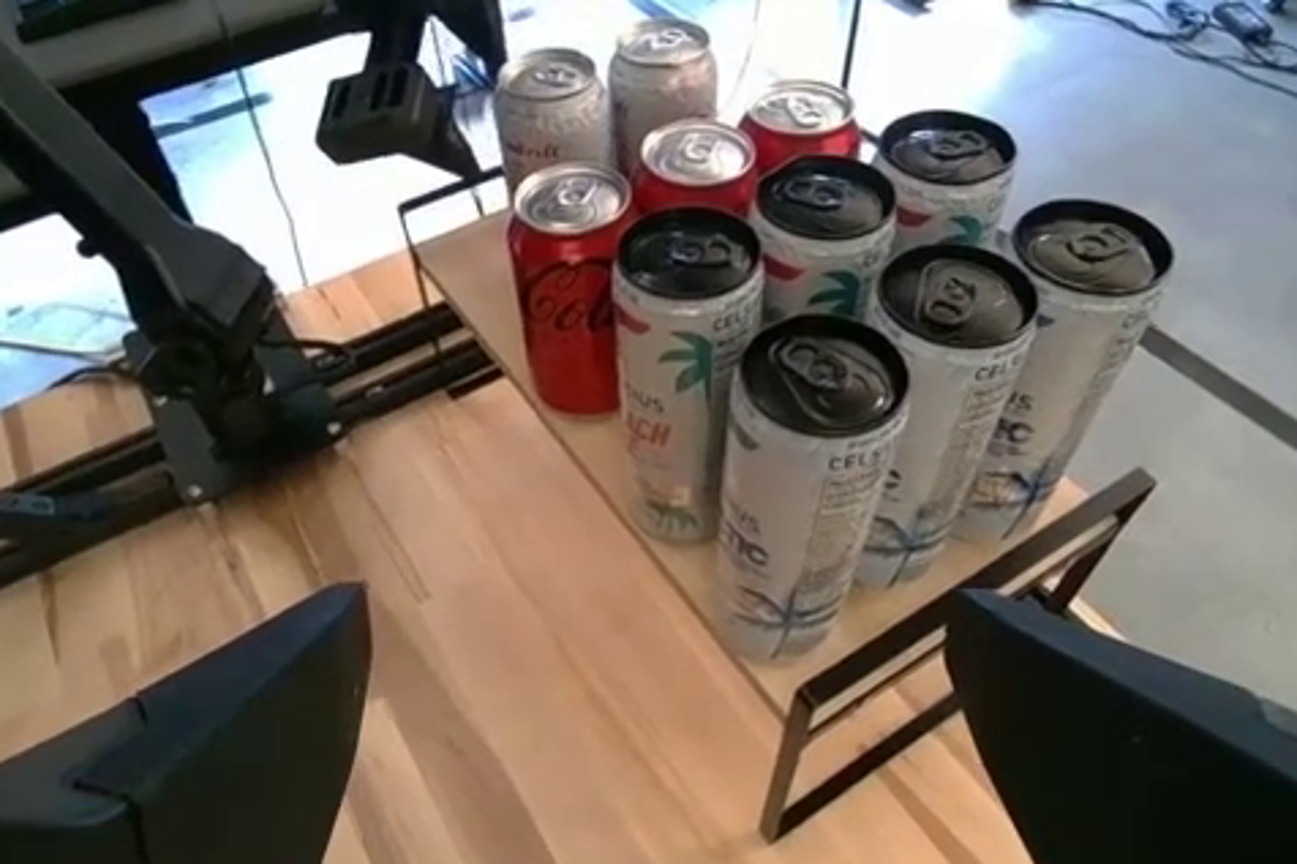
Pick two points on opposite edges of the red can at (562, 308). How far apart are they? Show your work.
Physical span ~ 12.7 cm
Opposite edges: (557, 409), (571, 164)
Span in pixels = sqrt((571 - 557)**2 + (409 - 164)**2) = 245 px
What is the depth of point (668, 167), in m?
0.418
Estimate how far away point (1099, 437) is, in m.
1.743
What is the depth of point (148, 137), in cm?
89.1
